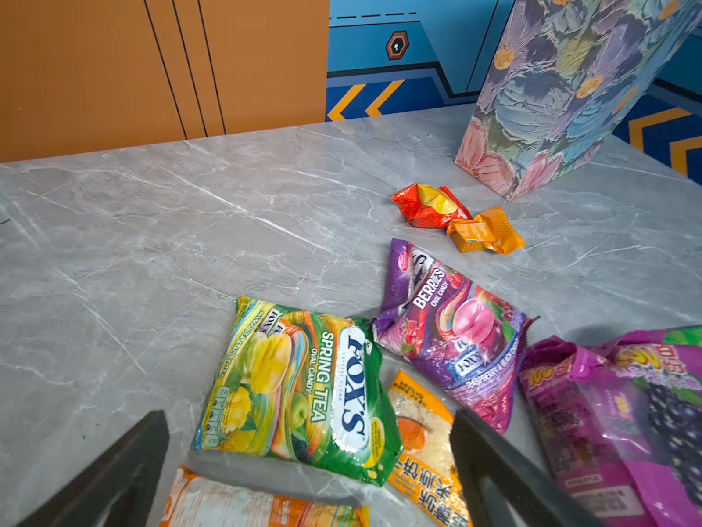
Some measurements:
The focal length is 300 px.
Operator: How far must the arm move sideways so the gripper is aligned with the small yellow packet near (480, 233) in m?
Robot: About 0.221 m to the right.
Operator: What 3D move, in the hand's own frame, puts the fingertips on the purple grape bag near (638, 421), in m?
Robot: Shift 0.223 m to the right, 0.094 m down and 0.068 m forward.
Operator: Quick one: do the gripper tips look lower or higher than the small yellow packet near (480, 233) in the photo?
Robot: In the photo, the gripper tips appear lower than the small yellow packet near (480, 233).
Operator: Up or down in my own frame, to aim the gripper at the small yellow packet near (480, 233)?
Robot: It's down in the gripper's frame.
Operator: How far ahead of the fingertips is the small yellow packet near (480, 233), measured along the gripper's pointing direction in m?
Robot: I'd say 0.285 m.
